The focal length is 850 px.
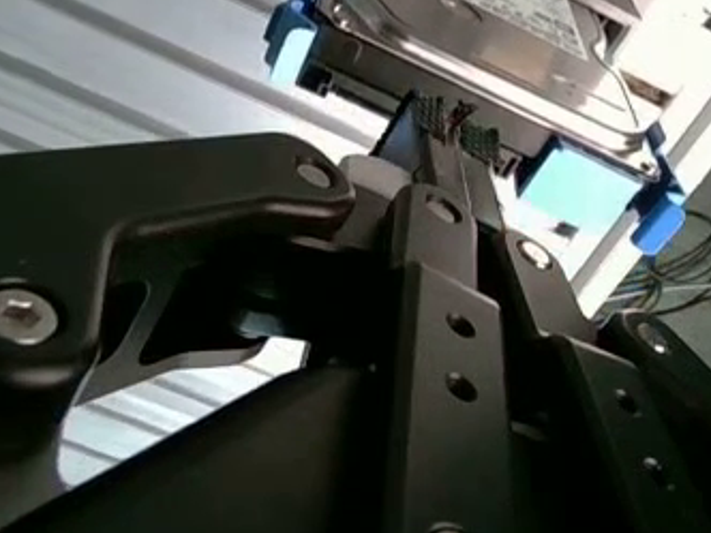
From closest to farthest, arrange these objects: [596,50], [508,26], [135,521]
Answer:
[135,521]
[508,26]
[596,50]

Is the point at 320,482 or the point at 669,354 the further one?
the point at 669,354

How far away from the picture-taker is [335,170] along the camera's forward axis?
4.72 inches

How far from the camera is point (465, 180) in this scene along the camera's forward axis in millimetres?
146

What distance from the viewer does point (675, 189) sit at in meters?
0.219

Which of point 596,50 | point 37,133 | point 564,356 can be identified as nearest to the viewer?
point 564,356

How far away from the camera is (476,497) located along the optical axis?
0.238 feet

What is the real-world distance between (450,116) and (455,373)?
9.1cm

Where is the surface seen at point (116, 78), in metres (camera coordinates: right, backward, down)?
(-0.109, -0.387, -0.086)

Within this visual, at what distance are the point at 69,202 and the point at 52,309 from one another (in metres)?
0.016

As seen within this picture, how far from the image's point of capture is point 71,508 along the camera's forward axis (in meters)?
0.065

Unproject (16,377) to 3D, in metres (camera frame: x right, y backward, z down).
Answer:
(-0.027, -0.068, 0.009)

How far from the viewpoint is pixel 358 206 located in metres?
0.125

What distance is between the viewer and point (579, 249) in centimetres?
42.0

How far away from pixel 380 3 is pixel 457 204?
0.106m

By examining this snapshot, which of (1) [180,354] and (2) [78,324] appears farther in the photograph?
(1) [180,354]

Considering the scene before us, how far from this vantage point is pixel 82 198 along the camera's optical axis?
0.088 m

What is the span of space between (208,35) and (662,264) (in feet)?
3.909

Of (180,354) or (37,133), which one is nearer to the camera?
(180,354)

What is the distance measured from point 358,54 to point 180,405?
34.7cm

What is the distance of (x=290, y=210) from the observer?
0.109m

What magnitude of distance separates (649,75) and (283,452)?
332 mm

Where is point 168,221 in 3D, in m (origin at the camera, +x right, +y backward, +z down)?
(-0.020, -0.092, -0.005)
